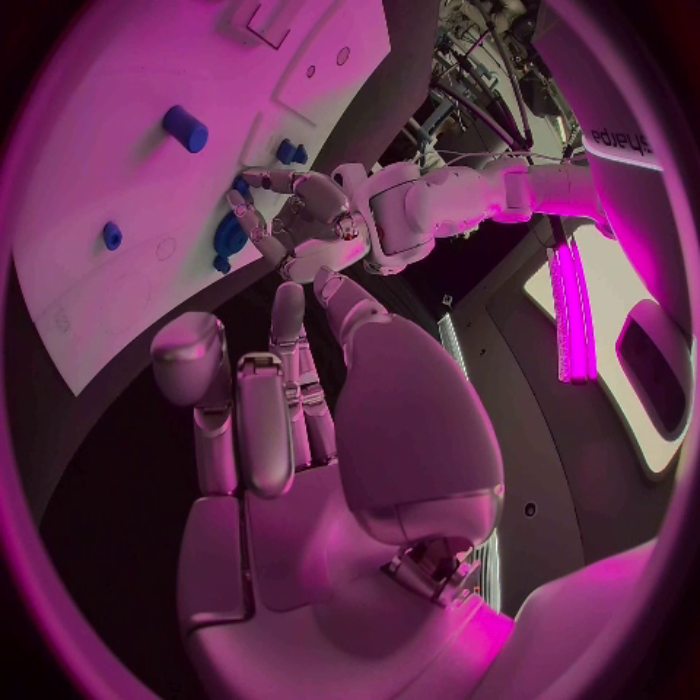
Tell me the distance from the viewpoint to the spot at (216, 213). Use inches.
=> Approximately 7.4 inches.
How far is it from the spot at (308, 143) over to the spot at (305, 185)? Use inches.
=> About 5.7 inches apart.
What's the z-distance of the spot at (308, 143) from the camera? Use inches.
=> I'd say 9.2 inches.
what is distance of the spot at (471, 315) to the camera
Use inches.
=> The depth is 88.9 inches.
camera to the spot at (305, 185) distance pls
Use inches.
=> I'd estimate 6.3 inches.
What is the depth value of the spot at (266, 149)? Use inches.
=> Roughly 6.8 inches.
